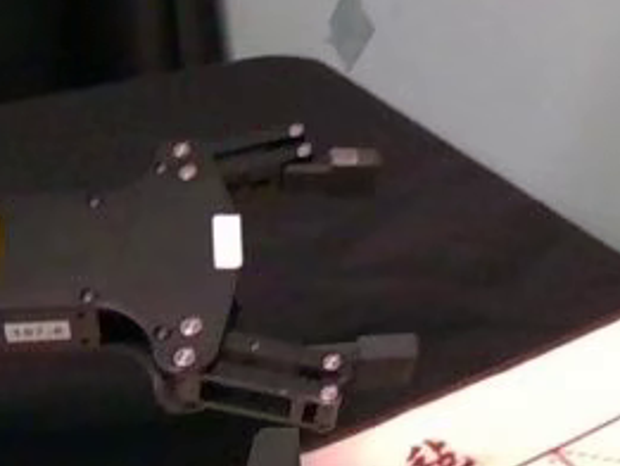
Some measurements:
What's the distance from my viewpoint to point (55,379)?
42.9 cm
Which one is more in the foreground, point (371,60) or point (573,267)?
point (573,267)
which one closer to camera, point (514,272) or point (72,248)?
point (72,248)
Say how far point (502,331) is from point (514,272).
4.8 cm
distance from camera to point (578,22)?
51.2 cm
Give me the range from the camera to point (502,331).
45.0 cm
